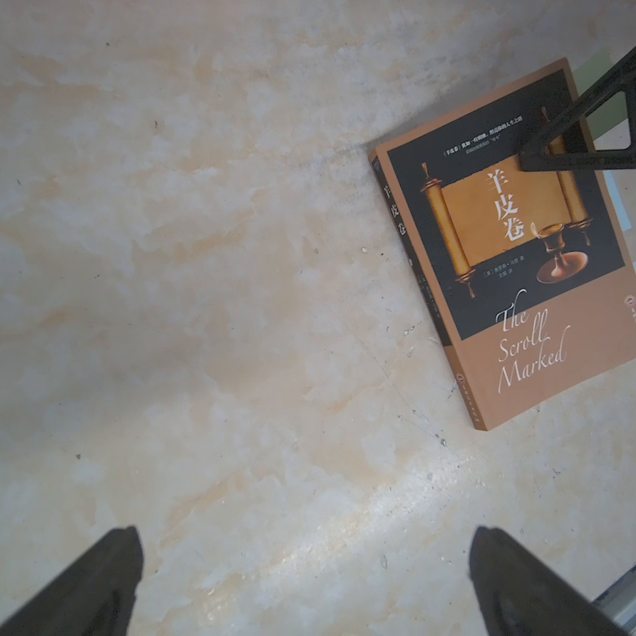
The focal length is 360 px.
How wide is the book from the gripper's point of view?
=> around 6.2 inches
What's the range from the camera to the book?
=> around 9.9 inches
